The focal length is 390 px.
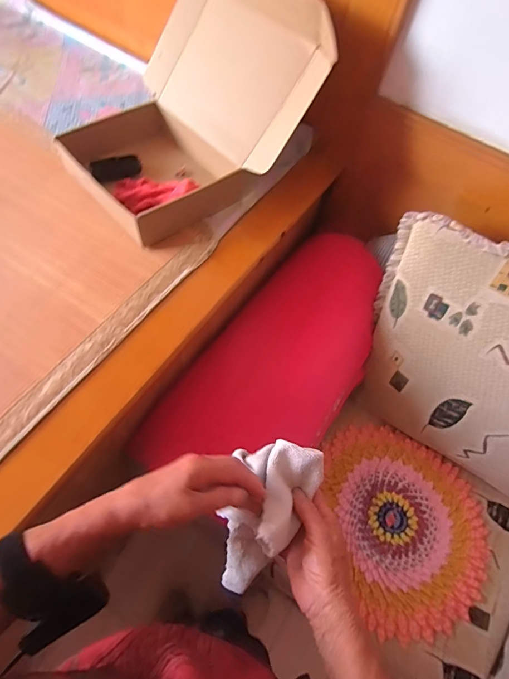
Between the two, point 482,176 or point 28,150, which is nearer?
point 482,176

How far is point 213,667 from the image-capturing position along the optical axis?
304mm

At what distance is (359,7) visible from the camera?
0.696 m

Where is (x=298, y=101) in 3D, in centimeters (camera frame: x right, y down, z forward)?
(8.2, -44.0, 72.6)

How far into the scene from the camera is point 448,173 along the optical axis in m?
0.822

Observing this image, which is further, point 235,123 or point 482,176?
point 235,123

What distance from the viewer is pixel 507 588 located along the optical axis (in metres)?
0.827

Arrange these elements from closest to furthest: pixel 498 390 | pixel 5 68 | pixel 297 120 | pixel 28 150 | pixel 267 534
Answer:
pixel 267 534 < pixel 297 120 < pixel 498 390 < pixel 28 150 < pixel 5 68

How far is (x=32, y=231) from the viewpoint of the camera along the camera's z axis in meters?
0.785

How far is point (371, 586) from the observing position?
2.663ft

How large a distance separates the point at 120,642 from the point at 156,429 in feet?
1.325

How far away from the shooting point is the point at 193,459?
14.67 inches

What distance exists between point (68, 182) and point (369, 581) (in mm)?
1060

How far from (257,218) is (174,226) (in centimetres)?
17.5

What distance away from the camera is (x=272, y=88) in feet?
2.842

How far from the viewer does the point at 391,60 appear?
0.736 metres

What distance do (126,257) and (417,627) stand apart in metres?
0.934

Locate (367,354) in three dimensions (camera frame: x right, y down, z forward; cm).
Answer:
(27.3, 3.6, 95.1)

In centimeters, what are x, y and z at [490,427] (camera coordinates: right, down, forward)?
(50.4, 18.7, 84.0)

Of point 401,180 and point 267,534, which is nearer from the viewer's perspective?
point 267,534

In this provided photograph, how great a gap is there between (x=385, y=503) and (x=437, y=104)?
0.841m

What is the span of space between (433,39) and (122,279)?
2.277 ft

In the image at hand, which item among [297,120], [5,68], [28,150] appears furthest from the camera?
[5,68]
